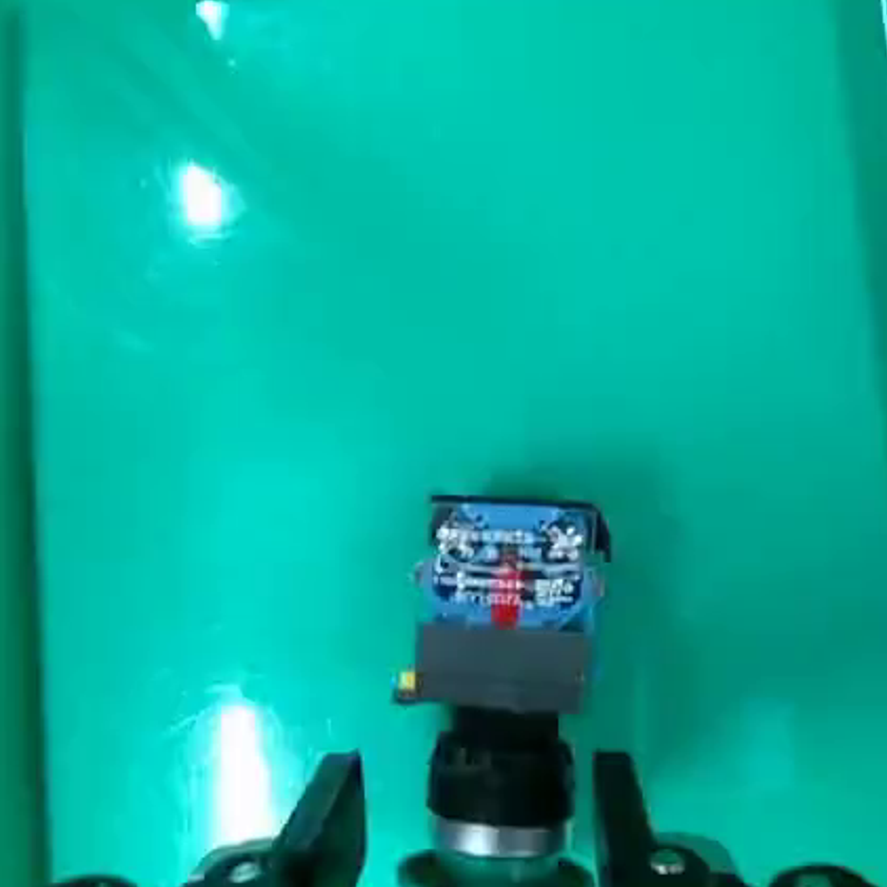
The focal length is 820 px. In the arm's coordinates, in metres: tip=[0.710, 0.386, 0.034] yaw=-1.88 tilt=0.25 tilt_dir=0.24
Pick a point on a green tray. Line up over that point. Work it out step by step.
Green tray: at (127, 411)
Going straight down, the gripper lands at: (482, 784)
Offset right in the image ≈ -0.092 m
Offset up in the image ≈ 0.080 m
Image right, in the arm's axes = (cos(yaw), sin(yaw)) = (cos(-1.88), sin(-1.88)) = (-0.304, -0.953)
Image up, in the arm's axes = (-sin(yaw), cos(yaw)) = (0.953, -0.304)
Move = offset right × image right + offset up × image up = -0.092 × (-0.304, -0.953) + 0.080 × (0.953, -0.304) = (0.104, 0.063) m
Goal = tip + move = (0.710, 0.386) + (0.104, 0.063) = (0.814, 0.449) m
Distance to move = √(0.104² + 0.063²) = 0.122 m
Lined up before the move (within 0.02 m)? 0.122 ≥ 0.02, so no
